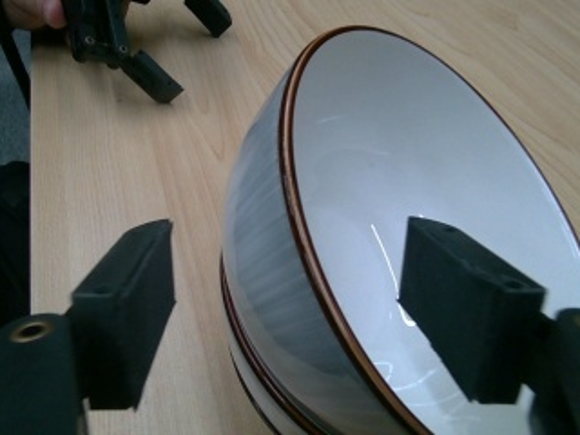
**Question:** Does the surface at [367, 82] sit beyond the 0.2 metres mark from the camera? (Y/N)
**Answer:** N.

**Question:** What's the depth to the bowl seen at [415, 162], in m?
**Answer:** 0.165 metres.

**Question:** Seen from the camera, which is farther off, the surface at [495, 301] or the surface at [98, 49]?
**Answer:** The surface at [98, 49].

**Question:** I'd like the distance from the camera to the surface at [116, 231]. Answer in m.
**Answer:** 0.227 metres.

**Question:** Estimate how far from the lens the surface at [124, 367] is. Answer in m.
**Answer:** 0.067 metres.

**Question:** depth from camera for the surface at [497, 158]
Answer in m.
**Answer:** 0.156 metres.

